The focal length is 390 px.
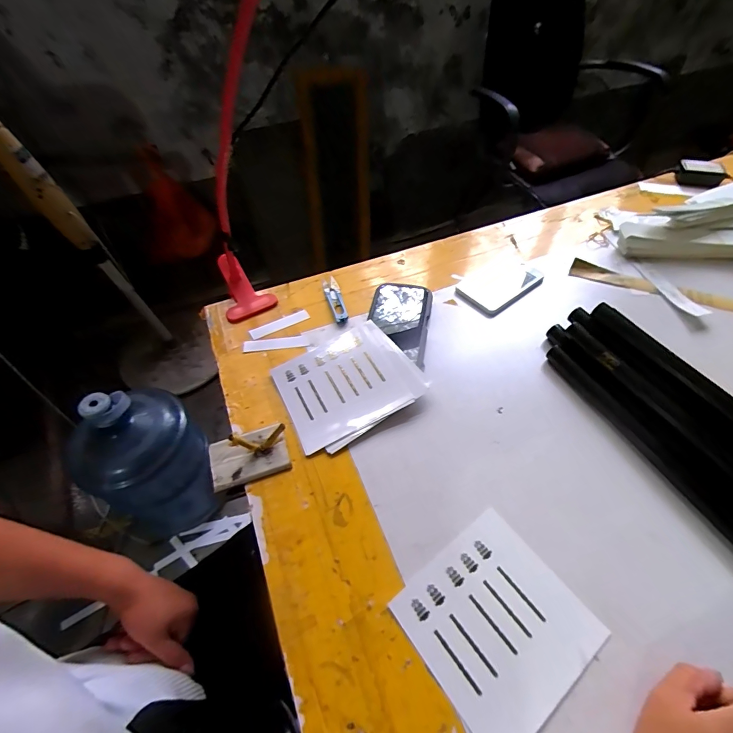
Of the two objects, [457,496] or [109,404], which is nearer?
[457,496]

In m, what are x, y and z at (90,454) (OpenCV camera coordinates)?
(-0.597, 0.191, 0.867)

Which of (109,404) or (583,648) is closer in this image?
(583,648)

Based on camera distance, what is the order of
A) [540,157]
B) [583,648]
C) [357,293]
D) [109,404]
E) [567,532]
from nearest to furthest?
1. [583,648]
2. [567,532]
3. [357,293]
4. [109,404]
5. [540,157]

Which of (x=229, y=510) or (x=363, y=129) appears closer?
(x=229, y=510)

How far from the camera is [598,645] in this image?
31.5 centimetres

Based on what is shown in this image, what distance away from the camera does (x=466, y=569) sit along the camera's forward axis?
355 mm

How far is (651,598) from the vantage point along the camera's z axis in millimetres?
335

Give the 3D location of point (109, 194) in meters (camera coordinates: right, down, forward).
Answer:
(-0.818, -0.548, 1.261)

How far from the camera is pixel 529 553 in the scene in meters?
0.363

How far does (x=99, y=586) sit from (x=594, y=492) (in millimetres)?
519

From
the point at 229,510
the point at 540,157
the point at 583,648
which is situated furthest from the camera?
the point at 540,157

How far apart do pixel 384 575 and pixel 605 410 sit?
31.1 cm

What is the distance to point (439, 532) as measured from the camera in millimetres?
376

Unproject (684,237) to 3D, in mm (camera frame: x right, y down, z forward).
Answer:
(485, -197, 586)

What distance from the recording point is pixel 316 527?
1.256 ft

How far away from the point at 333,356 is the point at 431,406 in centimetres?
13.9

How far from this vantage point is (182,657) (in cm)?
43.3

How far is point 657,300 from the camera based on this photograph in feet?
1.772

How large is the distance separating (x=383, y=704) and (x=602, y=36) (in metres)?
2.023

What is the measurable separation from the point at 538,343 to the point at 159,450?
77.9cm

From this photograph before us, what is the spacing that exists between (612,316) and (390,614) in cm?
39.6

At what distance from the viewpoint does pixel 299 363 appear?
497mm
